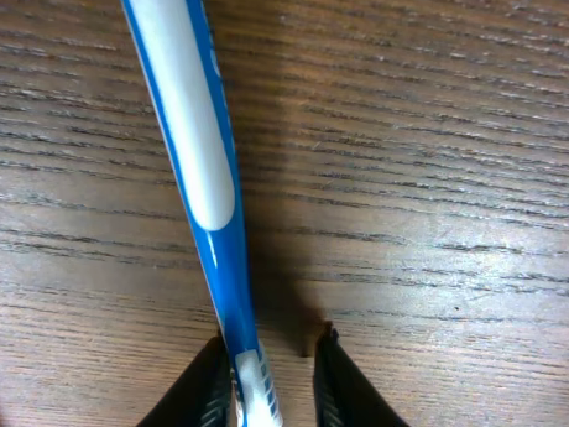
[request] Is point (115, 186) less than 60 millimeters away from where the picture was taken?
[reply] no
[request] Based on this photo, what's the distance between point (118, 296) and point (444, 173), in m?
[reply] about 0.072 meters
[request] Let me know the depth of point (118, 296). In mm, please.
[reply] about 87 millimeters
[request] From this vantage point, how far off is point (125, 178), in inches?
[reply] about 2.8 inches
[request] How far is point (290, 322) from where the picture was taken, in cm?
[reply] about 9.3 centimeters
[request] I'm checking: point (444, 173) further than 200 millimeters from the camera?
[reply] no
